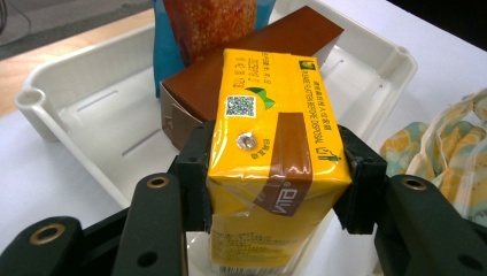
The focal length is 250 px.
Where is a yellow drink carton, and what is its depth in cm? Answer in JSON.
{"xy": [278, 181], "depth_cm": 7.1}
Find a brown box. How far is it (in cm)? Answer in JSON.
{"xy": [303, 35], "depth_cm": 22.2}
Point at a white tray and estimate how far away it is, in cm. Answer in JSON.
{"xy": [86, 101], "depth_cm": 19.9}
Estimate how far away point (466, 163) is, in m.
0.173
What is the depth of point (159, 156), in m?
0.185
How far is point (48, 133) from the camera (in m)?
0.169
